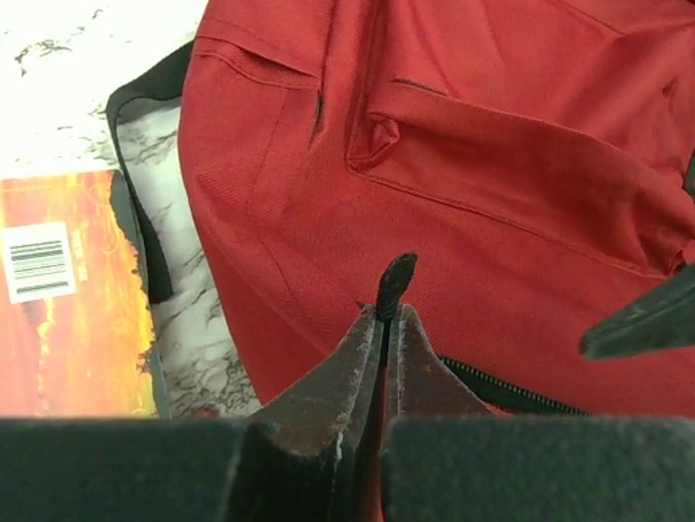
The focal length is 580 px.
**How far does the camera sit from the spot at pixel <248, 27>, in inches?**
10.7 inches

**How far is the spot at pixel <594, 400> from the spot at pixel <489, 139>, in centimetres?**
14.0 centimetres

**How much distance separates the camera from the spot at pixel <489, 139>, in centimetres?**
29.1 centimetres

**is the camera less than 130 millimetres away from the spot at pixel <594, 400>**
no

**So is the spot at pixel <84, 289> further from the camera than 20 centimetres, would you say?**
yes

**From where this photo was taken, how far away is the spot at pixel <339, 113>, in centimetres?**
27.4 centimetres

